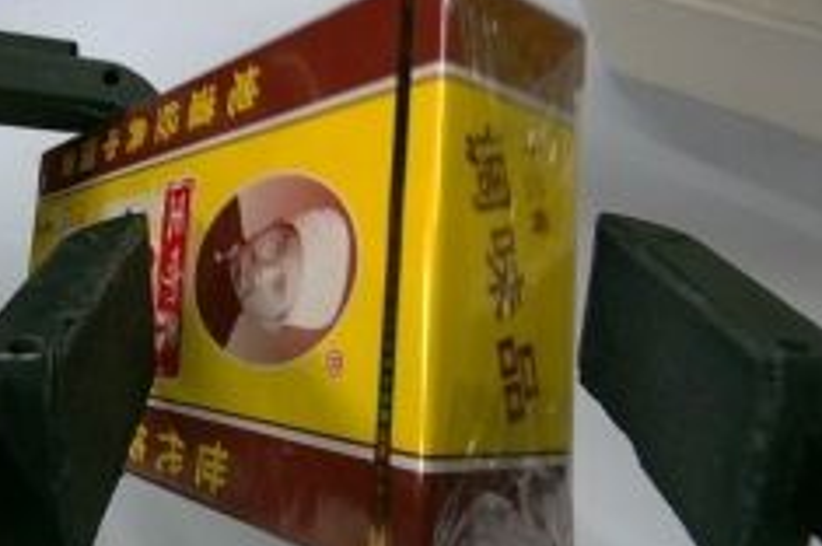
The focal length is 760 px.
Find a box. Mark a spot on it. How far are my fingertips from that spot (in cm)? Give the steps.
Where the fingertips would meet: pixel (366, 274), depth ≈ 11.2 cm
Box: pixel (348, 173), depth ≈ 6.6 cm
Ahead = object depth − fingertip depth = 6.6 − 11.2 = -4.6 cm
Right of the fingertips ≈ -0.5 cm
Down from the fingertips ≈ -1.2 cm
Distance = √(ahead² + right² + down²) = √((-4.6)² + (-0.5)² + (-1.2)²) = 4.8 cm
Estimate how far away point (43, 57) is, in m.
0.115
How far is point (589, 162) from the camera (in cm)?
22.9
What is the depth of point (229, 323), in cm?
7.8
